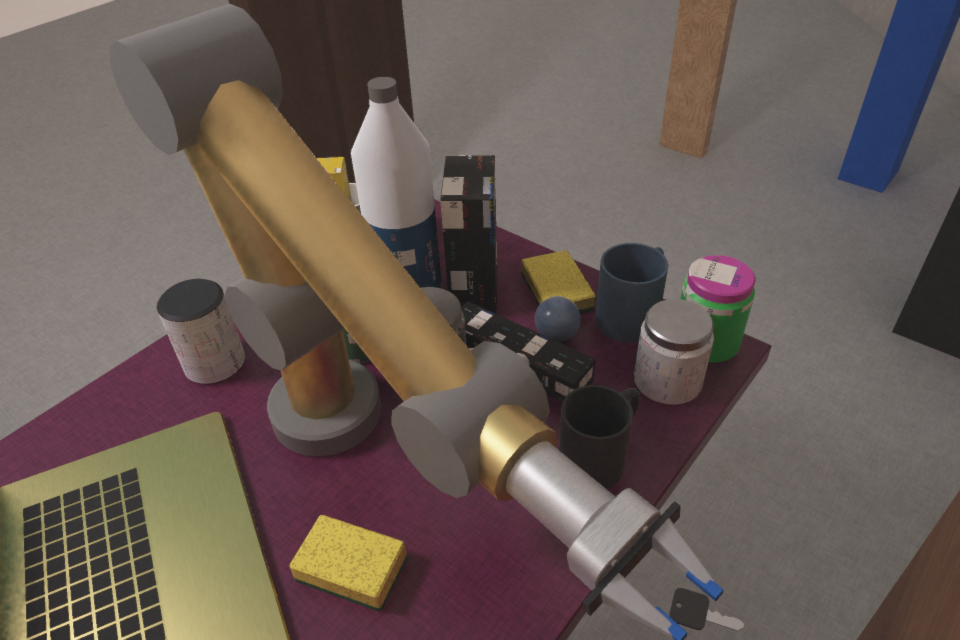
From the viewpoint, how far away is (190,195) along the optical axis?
298.0 cm

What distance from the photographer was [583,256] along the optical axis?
2599 millimetres

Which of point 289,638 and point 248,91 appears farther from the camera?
point 289,638

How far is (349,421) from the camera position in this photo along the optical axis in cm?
79.8

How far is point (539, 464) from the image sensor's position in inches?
22.88

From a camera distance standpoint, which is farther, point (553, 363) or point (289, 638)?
point (553, 363)

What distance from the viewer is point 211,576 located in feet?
2.277

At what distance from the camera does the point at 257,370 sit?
90.9cm

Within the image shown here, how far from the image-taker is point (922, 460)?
1917 mm

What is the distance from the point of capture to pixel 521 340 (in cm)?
87.6

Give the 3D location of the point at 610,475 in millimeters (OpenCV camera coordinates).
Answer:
(132, 158, 751)

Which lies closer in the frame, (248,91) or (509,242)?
(248,91)

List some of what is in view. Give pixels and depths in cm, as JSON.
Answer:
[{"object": "mug", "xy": [598, 420], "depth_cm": 79.1}, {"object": "ball", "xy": [557, 318], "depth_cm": 88.9}]

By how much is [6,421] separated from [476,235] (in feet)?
6.161

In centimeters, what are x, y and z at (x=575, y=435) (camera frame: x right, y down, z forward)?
(9.2, 11.2, 71.8)

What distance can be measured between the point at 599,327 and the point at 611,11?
3.857m

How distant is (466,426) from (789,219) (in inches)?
96.79

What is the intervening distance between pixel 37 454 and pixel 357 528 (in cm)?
39.5
